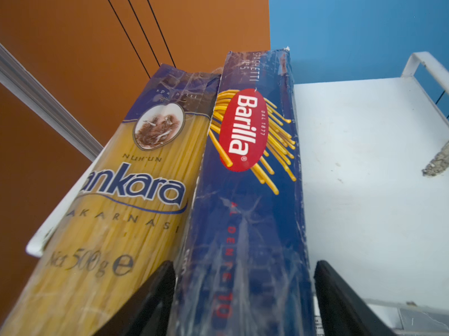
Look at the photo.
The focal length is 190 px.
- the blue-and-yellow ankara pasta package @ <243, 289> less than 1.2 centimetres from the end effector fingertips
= no
